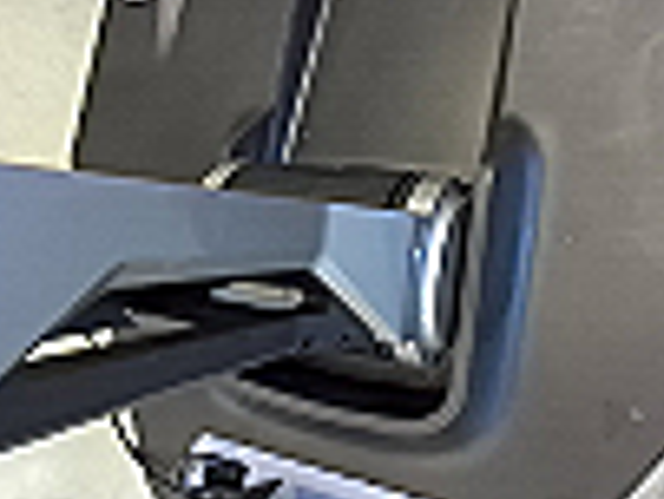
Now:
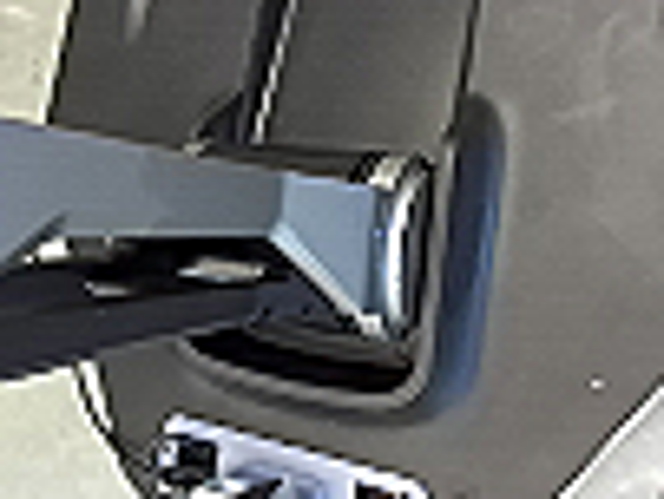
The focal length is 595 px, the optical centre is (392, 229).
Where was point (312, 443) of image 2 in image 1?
[343, 467]
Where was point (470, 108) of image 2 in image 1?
[505, 129]
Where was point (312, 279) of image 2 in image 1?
[352, 309]
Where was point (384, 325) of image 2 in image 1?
[418, 349]
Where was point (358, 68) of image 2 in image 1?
[390, 86]
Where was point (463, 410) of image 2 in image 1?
[497, 437]
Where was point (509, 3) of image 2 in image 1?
[546, 23]
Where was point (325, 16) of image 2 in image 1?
[356, 32]
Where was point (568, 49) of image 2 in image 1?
[608, 70]
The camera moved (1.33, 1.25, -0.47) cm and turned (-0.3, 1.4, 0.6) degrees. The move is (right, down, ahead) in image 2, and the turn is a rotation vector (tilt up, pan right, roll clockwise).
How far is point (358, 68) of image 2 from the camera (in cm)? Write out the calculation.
Match in image 1: (390, 86)
Lens distortion: small
With the camera's turn undone = (390, 86) rotated by (0.3, -1.4, -0.6) degrees = (374, 83)
Shift in x = 374 - 358 = 16 px
Pixels from centre = 374 - 392 = -18 px
Depth = (focal length * move right - pixels from centre * move ahead) / shift = (595 * 1.33 - (-18) * (-0.47)) / 16 = (791.35 - 8.46) / 16 = 782.89 / 16 = 48.9 cm
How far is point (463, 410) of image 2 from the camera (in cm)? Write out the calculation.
Match in image 1: (497, 437)
Lens distortion: small
With the camera's turn undone = (497, 437) rotated by (0.3, -1.4, -0.6) degrees = (484, 432)
Shift in y = 432 - 410 = 22 px
Pixels from centre = 432 - 229 = 203 px
Depth = (focal length * move down - pixels from centre * move ahead) / shift = (595 * 1.25 - 203 * (-0.47)) / 22 = (743.75 - (-95.41)) / 22 = 839.16 / 22 = 38.1 cm
